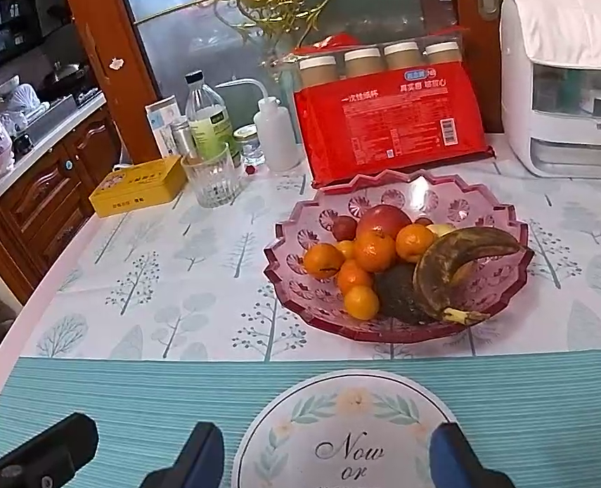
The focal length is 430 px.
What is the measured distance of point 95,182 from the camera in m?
1.807

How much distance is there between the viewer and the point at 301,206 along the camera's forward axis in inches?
20.52

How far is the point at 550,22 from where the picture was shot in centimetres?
44.0

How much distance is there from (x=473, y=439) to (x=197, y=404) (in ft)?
0.884

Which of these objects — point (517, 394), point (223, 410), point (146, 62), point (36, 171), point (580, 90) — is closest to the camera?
point (517, 394)

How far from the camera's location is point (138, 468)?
14.03 inches

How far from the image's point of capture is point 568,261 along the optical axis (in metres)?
0.449

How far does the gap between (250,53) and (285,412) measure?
2.226 ft

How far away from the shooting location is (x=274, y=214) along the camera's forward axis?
2.135ft

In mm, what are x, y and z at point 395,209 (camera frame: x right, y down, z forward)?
(106, -41, 475)

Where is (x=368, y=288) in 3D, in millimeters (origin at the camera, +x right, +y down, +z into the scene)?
(68, 44, 423)

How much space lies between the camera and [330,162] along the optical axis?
638mm

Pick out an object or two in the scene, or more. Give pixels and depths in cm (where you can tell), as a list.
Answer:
- browned banana (455, 260): 37.6 cm
- pink glass fruit bowl (304, 285)
- dark avocado (399, 292): 39.2 cm
- red apple (385, 219): 46.7 cm

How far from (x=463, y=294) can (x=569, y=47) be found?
36.5cm

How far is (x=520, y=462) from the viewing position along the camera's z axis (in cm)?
28.5

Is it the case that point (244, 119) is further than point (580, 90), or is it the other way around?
point (244, 119)

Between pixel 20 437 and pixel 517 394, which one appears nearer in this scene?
pixel 517 394

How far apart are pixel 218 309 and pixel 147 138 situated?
1.806 ft
